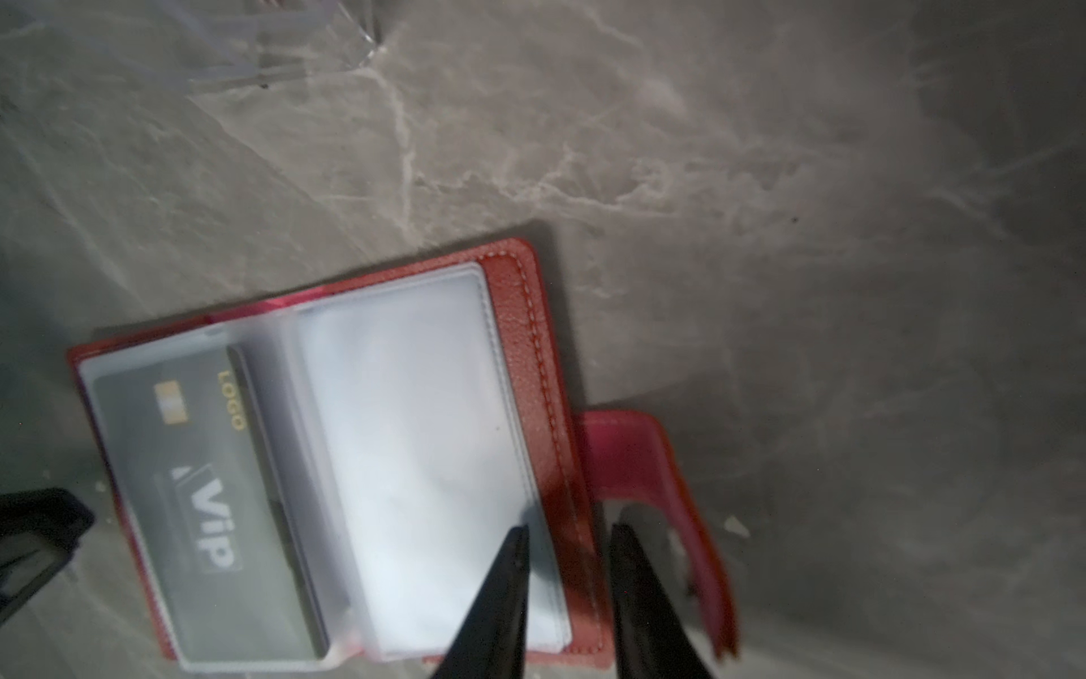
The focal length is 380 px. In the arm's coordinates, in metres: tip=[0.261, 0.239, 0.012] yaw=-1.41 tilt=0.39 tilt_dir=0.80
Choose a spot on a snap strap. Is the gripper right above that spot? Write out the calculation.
Snap strap: pixel (646, 470)
Spot straight below the gripper: (564, 542)
Gap right in the image ≈ 0.020 m
Gap up in the image ≈ 0.019 m
Image right, in the arm's axes = (cos(yaw), sin(yaw)) = (cos(-1.41), sin(-1.41)) = (0.160, -0.987)
Image up, in the arm's axes = (-sin(yaw), cos(yaw)) = (0.987, 0.160)
Move = gap right * image right + gap up * image up = 0.020 * (0.160, -0.987) + 0.019 * (0.987, 0.160) = (0.022, -0.017) m
Goal = tip + move = (0.261, 0.239) + (0.022, -0.017) = (0.283, 0.222) m
Distance to move = sqrt(0.022^2 + (-0.017)^2) = 0.028 m
Lined up (within 0.02 m)? 0.028 >= 0.02, so no
